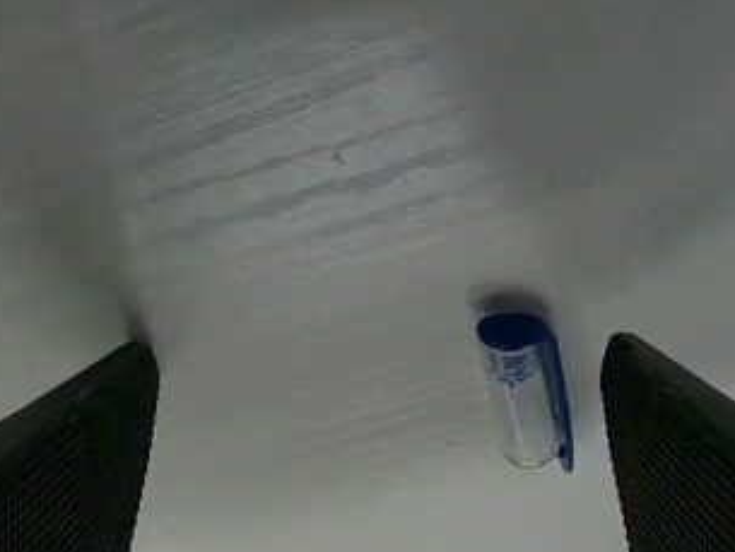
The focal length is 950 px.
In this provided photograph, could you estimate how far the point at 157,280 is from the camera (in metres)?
0.14

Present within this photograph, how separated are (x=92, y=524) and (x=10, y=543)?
25 mm

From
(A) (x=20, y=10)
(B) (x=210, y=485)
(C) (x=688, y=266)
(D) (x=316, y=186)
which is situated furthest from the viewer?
(B) (x=210, y=485)

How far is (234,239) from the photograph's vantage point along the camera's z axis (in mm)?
137

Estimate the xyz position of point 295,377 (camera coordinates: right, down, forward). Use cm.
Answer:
(-1.2, 1.7, 16.3)

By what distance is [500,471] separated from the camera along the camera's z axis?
7.68 inches

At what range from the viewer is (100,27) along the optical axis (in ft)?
0.36

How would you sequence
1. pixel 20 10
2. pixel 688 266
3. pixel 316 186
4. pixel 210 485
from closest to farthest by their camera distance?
pixel 20 10 → pixel 316 186 → pixel 688 266 → pixel 210 485

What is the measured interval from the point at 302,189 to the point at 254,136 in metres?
0.01

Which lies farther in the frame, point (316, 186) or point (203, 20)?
point (316, 186)

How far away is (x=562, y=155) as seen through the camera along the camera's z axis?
0.13m

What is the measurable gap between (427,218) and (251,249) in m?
0.03

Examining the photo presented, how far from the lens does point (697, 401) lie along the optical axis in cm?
10.9

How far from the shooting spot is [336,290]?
0.15 metres

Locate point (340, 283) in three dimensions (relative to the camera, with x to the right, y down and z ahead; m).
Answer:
(-0.004, 0.001, 0.147)

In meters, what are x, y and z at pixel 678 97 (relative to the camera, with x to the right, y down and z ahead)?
(0.043, -0.025, 0.128)

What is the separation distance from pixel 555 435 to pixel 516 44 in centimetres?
8.3

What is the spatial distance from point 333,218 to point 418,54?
29 millimetres

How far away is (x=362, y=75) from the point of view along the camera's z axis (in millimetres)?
119

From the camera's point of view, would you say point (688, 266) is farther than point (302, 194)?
Yes

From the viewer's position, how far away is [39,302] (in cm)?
14.1

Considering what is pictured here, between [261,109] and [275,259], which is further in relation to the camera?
[275,259]

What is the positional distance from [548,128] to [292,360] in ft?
0.19
